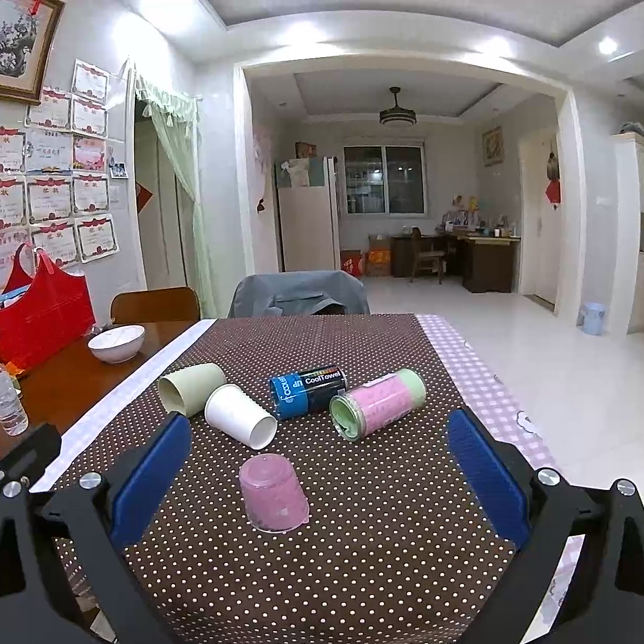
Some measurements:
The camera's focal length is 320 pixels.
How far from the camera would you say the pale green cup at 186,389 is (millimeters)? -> 454 millimeters.
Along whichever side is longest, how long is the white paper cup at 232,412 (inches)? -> 4.1 inches.
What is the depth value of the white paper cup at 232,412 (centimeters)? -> 40.7 centimeters.
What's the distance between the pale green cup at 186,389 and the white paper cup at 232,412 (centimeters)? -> 10.1 centimeters.
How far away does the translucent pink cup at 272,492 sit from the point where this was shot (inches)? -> 10.5 inches.
